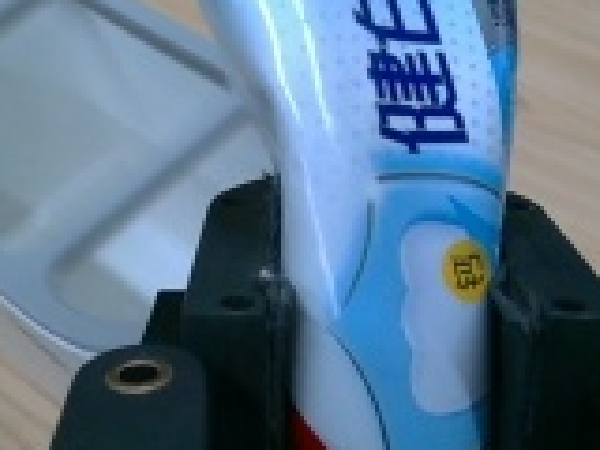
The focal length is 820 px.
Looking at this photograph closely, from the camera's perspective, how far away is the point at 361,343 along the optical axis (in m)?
0.08

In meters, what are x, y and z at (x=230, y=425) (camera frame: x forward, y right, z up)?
(0.080, -0.007, -0.020)

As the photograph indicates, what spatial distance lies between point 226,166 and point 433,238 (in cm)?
10.8

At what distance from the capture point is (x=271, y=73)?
0.09m

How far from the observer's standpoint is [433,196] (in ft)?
0.28

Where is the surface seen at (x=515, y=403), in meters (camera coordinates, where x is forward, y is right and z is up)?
(0.080, 0.021, -0.018)

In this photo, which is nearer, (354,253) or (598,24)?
(354,253)

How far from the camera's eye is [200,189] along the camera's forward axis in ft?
0.60

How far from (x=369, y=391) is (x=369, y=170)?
2.2 centimetres

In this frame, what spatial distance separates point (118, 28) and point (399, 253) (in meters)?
0.15

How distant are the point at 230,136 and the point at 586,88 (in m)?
0.20

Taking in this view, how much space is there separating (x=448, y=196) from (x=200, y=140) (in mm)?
106

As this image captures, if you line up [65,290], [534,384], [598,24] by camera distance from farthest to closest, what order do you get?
1. [598,24]
2. [65,290]
3. [534,384]

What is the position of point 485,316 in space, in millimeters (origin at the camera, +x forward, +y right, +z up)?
(85, 19, -10)

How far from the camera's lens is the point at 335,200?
0.275ft

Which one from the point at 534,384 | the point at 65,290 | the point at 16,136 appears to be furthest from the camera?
the point at 16,136

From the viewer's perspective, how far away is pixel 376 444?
0.08m

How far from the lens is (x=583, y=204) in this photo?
0.990 ft

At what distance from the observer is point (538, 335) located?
0.08m

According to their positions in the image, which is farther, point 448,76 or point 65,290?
point 65,290

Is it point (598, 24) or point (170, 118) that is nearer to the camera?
point (170, 118)

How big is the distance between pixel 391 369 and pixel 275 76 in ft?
0.11

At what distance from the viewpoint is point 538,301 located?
7.8 cm
